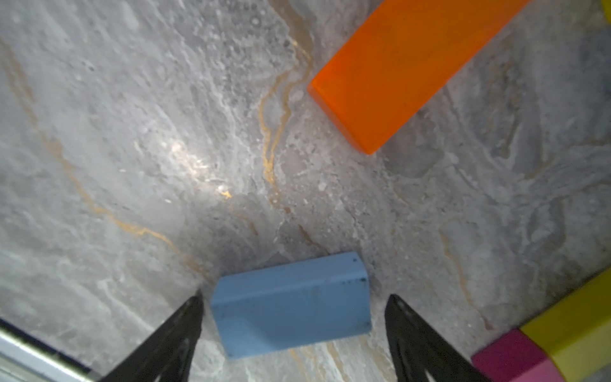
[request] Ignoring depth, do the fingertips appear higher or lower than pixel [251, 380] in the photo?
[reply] Higher
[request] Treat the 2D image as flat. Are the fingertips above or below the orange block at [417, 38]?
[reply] Below
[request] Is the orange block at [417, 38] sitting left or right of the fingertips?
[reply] Right
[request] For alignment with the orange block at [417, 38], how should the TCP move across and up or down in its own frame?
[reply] Right by 3.3 cm and up by 9.6 cm
